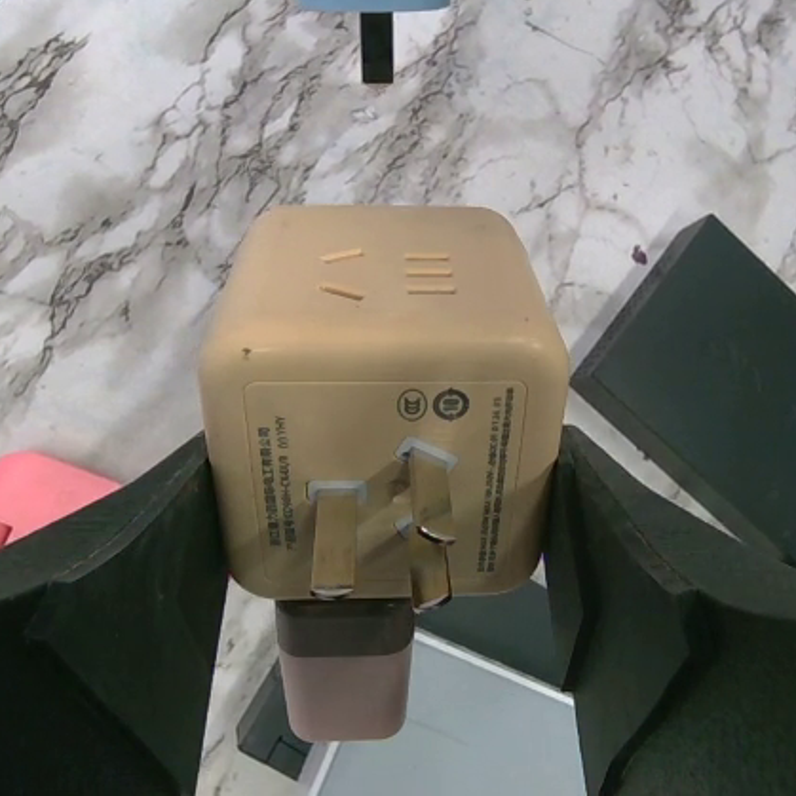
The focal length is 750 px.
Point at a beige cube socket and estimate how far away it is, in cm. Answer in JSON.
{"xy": [382, 358], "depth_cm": 10.8}
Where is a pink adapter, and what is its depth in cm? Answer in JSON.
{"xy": [29, 491], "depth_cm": 25.0}
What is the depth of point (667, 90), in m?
0.371
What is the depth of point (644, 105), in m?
0.366
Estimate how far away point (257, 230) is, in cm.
13.8
